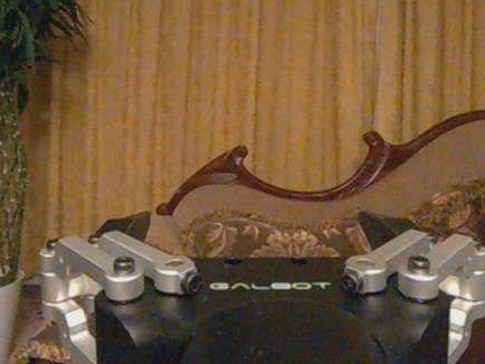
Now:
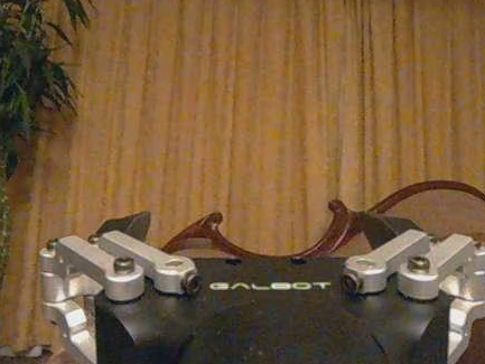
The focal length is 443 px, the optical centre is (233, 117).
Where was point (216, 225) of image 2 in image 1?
[241, 159]
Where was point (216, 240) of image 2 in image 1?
[241, 175]
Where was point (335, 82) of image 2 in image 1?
[373, 0]
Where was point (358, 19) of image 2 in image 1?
out of view
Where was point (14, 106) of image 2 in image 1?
[17, 35]
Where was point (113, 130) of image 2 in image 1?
[130, 59]
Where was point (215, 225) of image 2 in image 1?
[240, 159]
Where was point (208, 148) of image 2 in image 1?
[232, 77]
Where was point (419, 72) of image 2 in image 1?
out of view
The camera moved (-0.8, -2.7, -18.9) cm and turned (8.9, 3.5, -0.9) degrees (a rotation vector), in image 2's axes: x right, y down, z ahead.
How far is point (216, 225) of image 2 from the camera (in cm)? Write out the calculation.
Match in image 1: (241, 159)
Lens distortion: small
With the camera's turn undone = (241, 159) rotated by (-8.9, -3.5, 0.9) degrees = (212, 230)
Disparity in y = 230 - 225 = 5 px, too small to triangulate
Depth by eye ≈ 201.3 cm
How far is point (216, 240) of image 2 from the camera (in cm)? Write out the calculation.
Match in image 1: (241, 175)
Lens distortion: small
With the camera's turn undone = (241, 175) rotated by (-8.9, -3.5, 0.9) degrees = (212, 247)
Disparity in y = 247 - 240 = 7 px, too small to triangulate
Depth by eye ≈ 199.5 cm
